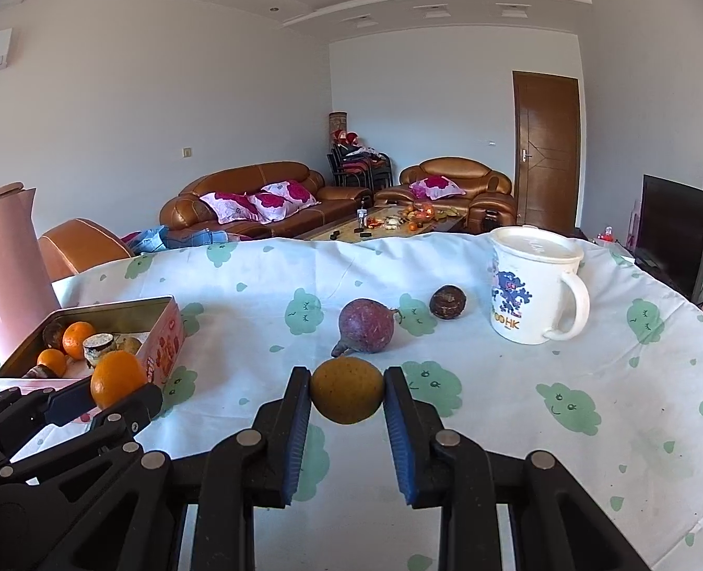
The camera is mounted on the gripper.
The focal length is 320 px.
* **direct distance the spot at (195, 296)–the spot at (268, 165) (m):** 3.17
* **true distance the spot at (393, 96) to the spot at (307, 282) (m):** 4.43
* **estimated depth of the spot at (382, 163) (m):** 4.04
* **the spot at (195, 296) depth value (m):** 0.37
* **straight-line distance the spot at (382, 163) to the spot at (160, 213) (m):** 2.82
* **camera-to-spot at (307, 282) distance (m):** 0.38
